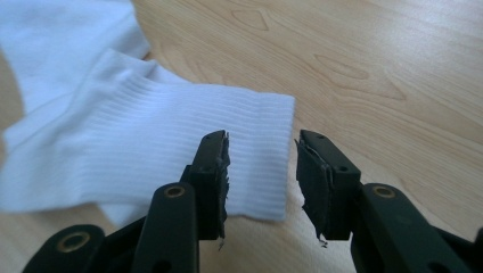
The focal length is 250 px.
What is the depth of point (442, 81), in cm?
15.3
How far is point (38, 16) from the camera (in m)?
0.146
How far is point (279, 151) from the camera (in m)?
0.140
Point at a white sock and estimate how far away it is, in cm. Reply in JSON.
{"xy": [142, 141], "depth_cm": 13.3}
